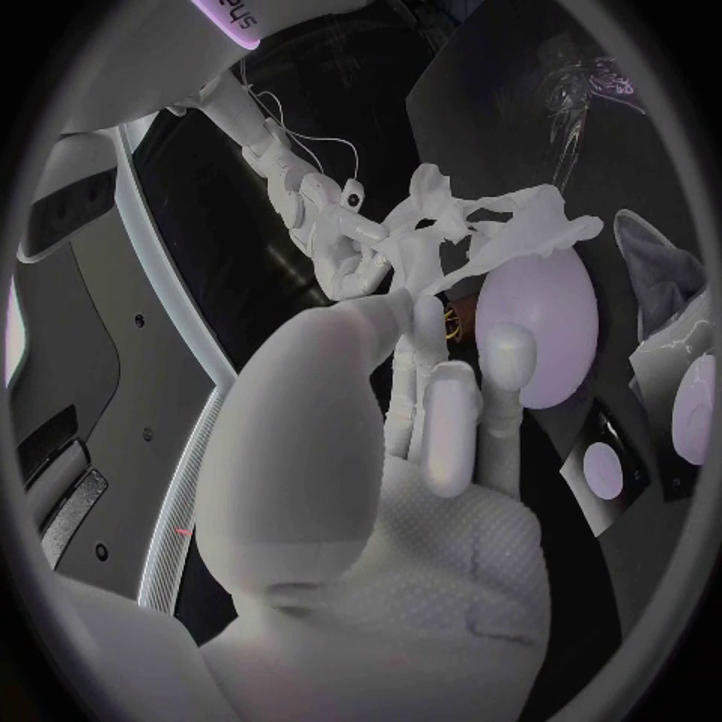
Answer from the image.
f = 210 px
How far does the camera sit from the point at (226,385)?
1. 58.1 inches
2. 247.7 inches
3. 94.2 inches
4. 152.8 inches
1. 58.1 inches
